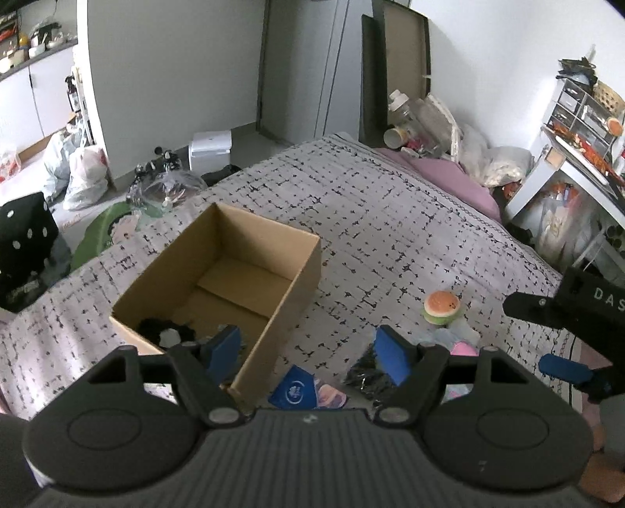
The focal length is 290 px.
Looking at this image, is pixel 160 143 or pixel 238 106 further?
pixel 238 106

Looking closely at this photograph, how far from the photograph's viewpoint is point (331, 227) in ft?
1.529

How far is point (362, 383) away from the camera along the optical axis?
0.926ft

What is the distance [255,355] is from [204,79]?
1366mm

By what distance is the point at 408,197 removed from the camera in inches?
20.91

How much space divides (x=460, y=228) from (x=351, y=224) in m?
0.221

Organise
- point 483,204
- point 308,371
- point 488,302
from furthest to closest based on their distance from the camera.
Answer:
1. point 483,204
2. point 488,302
3. point 308,371

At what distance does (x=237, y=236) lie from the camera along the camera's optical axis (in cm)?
36.8

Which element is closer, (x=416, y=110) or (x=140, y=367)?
(x=140, y=367)

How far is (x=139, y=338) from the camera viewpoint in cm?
21.6

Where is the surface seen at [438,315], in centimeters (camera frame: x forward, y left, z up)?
(33.8, -16.3, -6.9)

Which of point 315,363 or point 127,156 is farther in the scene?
point 127,156

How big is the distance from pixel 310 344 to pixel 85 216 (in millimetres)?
1226

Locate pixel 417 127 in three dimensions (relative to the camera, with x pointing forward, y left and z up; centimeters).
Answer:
(73.7, -31.3, 38.7)

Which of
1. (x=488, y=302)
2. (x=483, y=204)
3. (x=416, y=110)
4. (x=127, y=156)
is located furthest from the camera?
(x=127, y=156)

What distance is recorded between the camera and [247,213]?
0.336 meters

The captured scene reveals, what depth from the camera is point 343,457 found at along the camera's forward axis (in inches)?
1.84

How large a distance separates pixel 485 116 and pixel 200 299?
3.306 feet

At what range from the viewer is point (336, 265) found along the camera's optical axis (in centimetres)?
41.6

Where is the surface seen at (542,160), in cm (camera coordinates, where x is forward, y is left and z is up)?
(42.0, -47.1, 20.4)

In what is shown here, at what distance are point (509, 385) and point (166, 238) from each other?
0.447m

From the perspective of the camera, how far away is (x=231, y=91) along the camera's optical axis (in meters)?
1.278

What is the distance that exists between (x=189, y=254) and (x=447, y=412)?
0.330 m
